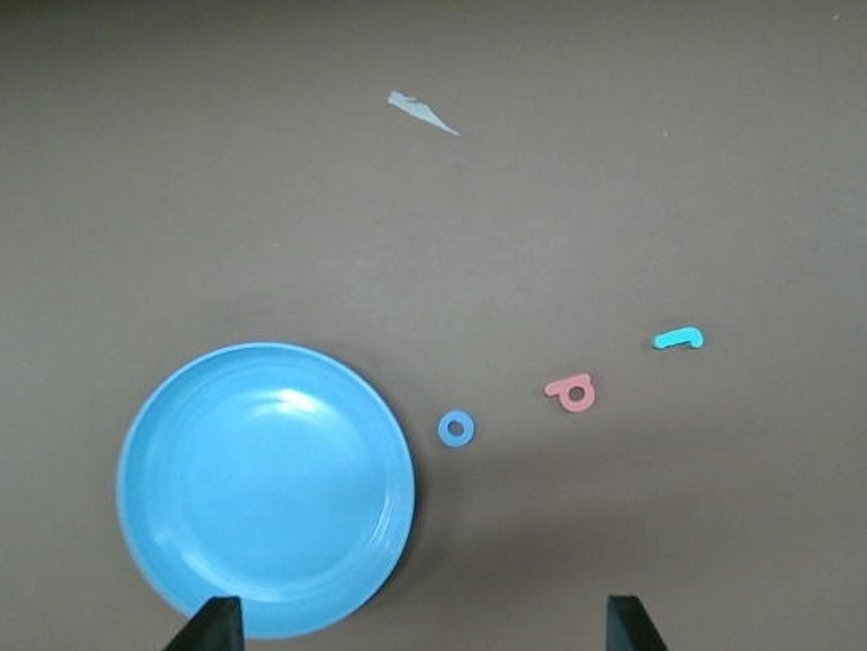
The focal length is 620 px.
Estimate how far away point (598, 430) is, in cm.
43.3
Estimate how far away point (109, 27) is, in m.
0.42
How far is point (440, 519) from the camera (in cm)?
43.4
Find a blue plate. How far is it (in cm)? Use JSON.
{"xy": [266, 473], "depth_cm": 42.8}
